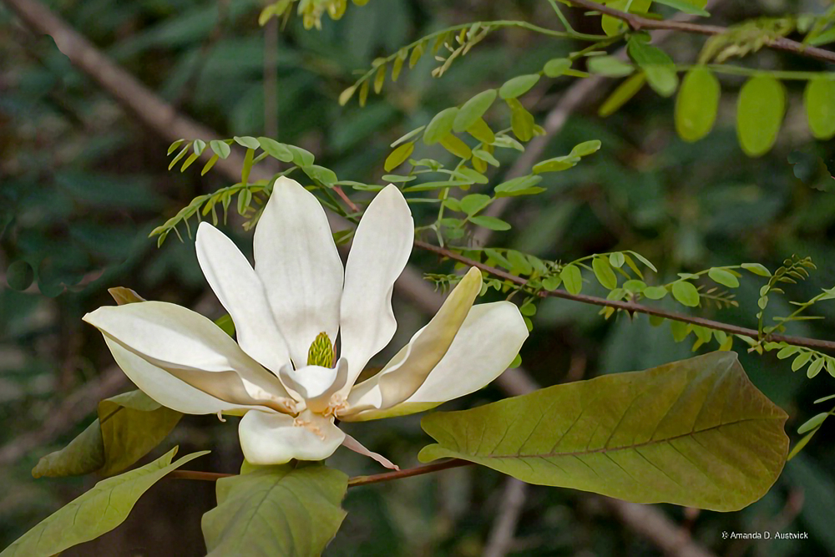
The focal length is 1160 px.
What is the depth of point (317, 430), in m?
0.455
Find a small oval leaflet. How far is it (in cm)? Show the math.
Position in the image: (760, 114)
Opposite edges: (752, 156), (766, 75)
Apparent span = √((766 - 752)² + (156 - 75)²) = 82 px
True span ≈ 2.8 cm
Depth = focal length · true span / apparent span = 1160 · 2.8 / 82 = 39.6 cm
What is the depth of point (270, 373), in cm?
48.7
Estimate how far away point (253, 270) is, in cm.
48.9
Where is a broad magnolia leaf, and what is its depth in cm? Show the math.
Position in the image: (631, 434)
Opposite edges: (423, 427), (786, 437)
Apparent span = √((786 - 423)² + (437 - 427)²) = 363 px
True span ≈ 14.2 cm
Depth = focal length · true span / apparent span = 1160 · 14.2 / 363 = 45.4 cm
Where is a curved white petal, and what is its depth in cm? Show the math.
Position in the image: (187, 350)
Opposite edges: (98, 308), (287, 397)
Apparent span = √((287 - 98)² + (397 - 308)²) = 209 px
True span ≈ 8.2 cm
Depth = focal length · true span / apparent span = 1160 · 8.2 / 209 = 45.5 cm
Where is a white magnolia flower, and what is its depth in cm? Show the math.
Position in the image: (305, 331)
Opposite edges: (108, 345), (522, 321)
Apparent span = √((522 - 108)² + (345 - 321)²) = 415 px
True span ≈ 16.7 cm
Depth = focal length · true span / apparent span = 1160 · 16.7 / 415 = 46.7 cm
